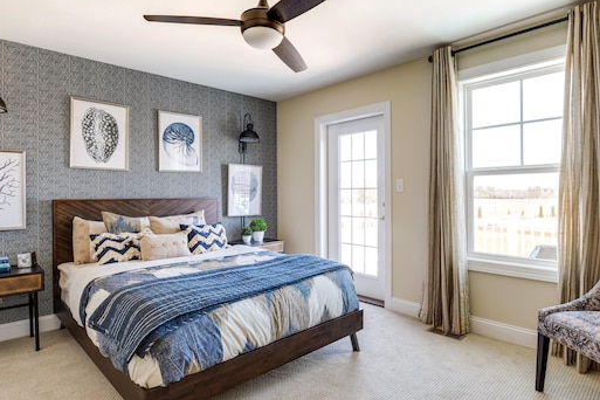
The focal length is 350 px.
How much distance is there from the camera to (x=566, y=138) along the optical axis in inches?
103

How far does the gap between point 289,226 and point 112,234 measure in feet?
7.77

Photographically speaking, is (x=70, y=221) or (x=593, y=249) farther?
(x=70, y=221)

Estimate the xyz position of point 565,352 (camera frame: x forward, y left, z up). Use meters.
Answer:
(2.58, -1.94, -1.12)

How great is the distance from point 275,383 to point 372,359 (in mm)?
776

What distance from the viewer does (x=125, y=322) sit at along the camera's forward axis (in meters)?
1.90

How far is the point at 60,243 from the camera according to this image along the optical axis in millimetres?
3297

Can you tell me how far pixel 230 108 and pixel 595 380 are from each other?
4379mm

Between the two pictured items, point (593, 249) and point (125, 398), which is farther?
point (593, 249)

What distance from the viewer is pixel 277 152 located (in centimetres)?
517

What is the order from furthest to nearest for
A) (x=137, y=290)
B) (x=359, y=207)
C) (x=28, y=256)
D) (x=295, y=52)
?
(x=359, y=207) → (x=28, y=256) → (x=295, y=52) → (x=137, y=290)

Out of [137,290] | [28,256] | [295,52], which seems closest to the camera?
[137,290]

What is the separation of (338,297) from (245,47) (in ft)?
7.58

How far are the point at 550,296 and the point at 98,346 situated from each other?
3275mm

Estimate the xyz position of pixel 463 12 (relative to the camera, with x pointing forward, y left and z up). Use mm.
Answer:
(2661, -1228, 1407)

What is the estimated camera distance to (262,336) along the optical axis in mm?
2152

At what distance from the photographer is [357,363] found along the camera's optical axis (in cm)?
262

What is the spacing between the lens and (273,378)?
242cm

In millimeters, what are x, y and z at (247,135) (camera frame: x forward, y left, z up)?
(4439, 657, 811)

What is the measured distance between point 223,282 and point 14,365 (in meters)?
1.79

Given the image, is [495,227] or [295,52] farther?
[495,227]

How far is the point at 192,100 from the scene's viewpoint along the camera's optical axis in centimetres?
426

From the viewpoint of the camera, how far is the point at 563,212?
2.61 m
